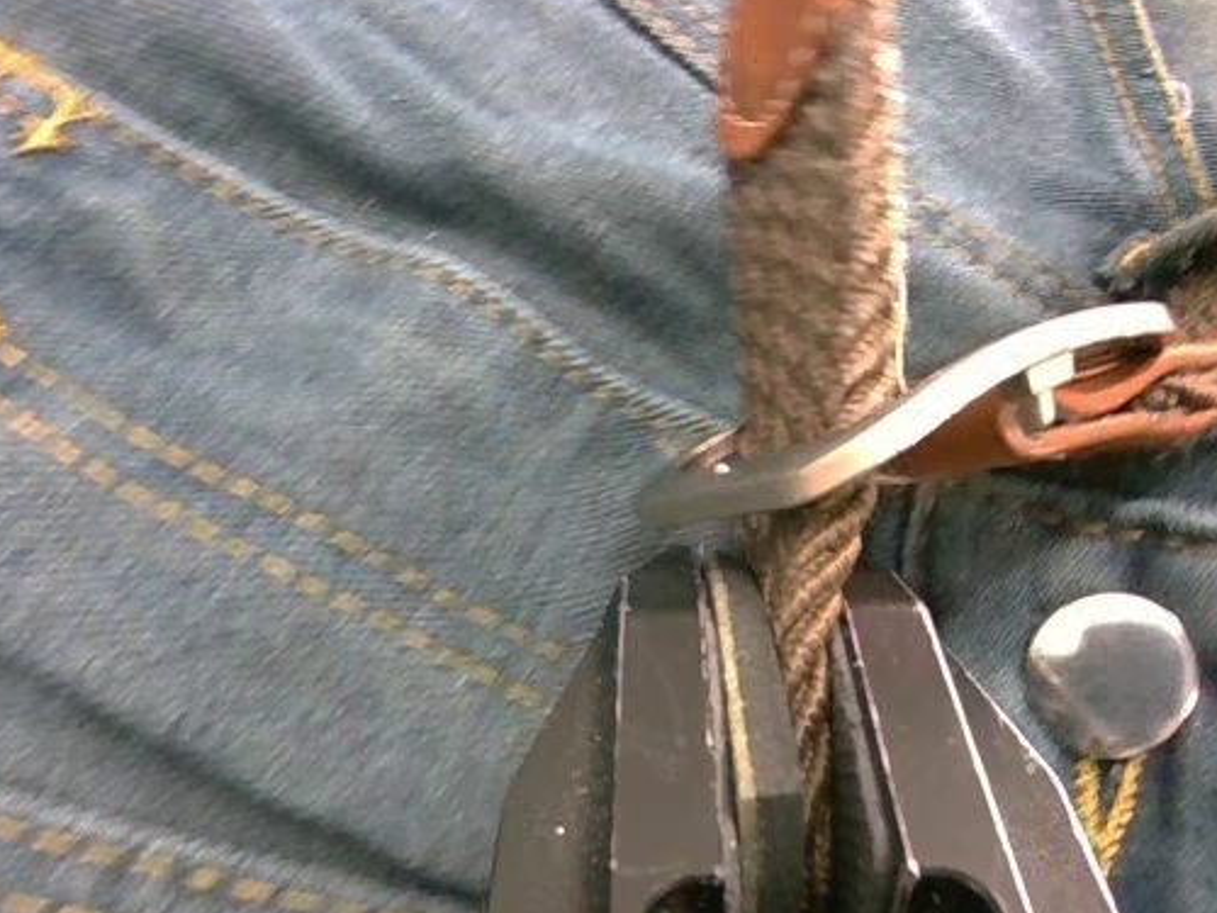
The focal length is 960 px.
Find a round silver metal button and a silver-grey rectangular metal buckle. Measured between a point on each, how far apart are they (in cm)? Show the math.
Round silver metal button: pixel (1113, 673), depth ~ 9.3 cm
Silver-grey rectangular metal buckle: pixel (913, 422), depth ~ 7.0 cm
Gap across the image ~ 3.3 cm
Depth gap = 9.3 - 7.0 = 2.3 cm
Distance = sqrt(gap across the image**2 + depth gap**2) = sqrt(3.3**2 + 2.3**2) = 4.0 cm
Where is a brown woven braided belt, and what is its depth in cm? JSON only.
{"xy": [814, 363], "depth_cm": 7.1}
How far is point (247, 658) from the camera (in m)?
0.090
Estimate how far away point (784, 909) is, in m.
0.063
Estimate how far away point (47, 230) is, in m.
0.101
